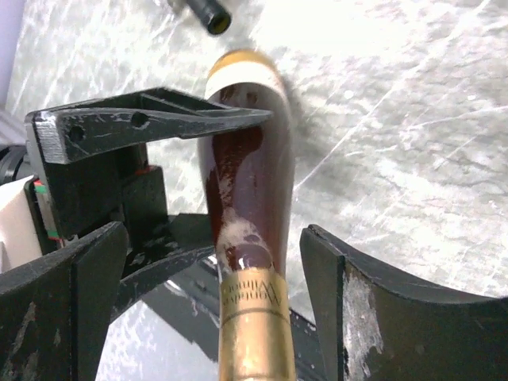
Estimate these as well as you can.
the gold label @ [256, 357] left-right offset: Right by 2 centimeters.
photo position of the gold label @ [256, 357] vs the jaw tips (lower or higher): Lower.
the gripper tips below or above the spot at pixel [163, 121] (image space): Below.
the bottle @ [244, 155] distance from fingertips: 6 centimeters.
